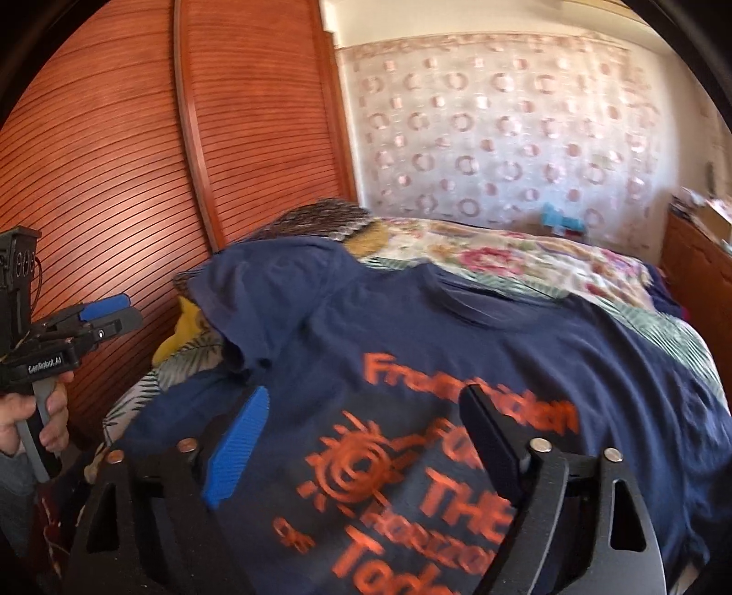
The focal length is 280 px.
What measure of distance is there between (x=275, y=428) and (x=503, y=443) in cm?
28.7

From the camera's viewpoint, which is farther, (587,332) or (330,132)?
(330,132)

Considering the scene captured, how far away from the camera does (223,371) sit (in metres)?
0.35

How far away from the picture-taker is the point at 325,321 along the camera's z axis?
448 millimetres

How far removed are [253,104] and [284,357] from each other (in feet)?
2.99

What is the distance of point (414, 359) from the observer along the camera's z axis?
37.7cm

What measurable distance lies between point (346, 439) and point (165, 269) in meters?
0.68

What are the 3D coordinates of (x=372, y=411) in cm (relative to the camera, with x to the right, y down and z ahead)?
(1.0, 10.6, 31.2)

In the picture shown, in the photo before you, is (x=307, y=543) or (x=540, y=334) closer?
(x=307, y=543)

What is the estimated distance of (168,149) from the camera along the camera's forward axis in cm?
55.8

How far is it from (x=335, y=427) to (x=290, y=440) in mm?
52

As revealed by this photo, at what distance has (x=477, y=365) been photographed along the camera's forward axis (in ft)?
1.15

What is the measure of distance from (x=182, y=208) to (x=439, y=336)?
0.73 meters

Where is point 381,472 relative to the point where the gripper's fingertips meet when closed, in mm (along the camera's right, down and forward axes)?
(17, 109, 115)

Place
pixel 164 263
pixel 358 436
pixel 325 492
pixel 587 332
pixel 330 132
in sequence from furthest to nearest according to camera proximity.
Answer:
pixel 330 132 → pixel 164 263 → pixel 587 332 → pixel 358 436 → pixel 325 492

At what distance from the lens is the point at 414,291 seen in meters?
0.50

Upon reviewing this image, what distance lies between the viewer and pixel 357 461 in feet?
0.85

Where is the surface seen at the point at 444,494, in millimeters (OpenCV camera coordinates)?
(70, 153, 209)

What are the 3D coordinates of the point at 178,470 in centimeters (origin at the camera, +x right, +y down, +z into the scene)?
(-5.1, 4.3, 6.0)

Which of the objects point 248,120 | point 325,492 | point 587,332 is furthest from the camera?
point 248,120

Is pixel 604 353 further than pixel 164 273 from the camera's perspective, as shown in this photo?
No

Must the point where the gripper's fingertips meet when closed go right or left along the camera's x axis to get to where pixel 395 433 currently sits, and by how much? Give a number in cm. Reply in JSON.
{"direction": "right", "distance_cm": 3.2}

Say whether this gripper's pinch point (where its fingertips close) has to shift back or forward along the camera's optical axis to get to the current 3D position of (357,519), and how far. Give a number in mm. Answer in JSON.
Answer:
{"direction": "forward", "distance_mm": 73}

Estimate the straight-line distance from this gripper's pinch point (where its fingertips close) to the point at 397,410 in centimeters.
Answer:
19.6

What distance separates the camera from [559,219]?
1.35 meters

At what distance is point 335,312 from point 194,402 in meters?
0.26

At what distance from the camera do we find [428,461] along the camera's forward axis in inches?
9.52
